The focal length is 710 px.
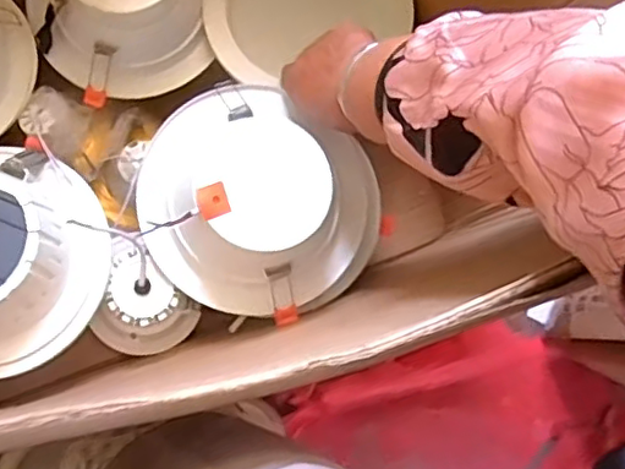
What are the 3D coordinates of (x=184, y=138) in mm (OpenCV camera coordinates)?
(-103, -76, 547)

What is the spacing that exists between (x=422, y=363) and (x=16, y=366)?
1.183ft

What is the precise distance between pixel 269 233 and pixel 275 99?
13.1 centimetres

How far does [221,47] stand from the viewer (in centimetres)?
61.4

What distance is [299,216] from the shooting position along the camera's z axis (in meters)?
0.515

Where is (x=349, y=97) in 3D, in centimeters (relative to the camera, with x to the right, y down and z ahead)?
(2.4, -9.7, 49.8)

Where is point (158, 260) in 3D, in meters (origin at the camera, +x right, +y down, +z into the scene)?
(-0.125, 0.020, 0.557)

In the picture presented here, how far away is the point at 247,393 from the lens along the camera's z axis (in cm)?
28.6

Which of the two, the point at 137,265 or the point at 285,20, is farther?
the point at 285,20

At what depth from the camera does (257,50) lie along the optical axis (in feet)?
2.086

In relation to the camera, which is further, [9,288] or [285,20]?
[285,20]

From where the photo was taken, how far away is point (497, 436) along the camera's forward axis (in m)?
0.687

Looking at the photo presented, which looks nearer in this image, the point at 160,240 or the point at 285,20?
the point at 160,240

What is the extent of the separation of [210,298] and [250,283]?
0.117 feet

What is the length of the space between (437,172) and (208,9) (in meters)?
0.325

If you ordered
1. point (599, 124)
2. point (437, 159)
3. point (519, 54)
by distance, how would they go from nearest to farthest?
point (599, 124), point (519, 54), point (437, 159)

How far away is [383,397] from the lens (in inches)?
26.43

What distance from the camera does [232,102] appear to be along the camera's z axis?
0.561 m

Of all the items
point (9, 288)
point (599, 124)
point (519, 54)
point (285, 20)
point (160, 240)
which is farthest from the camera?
point (285, 20)

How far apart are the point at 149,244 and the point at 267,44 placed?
0.219m

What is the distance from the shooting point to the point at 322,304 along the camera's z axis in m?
0.595

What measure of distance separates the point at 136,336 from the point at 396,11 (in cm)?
37.3

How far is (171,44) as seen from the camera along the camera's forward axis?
0.606m
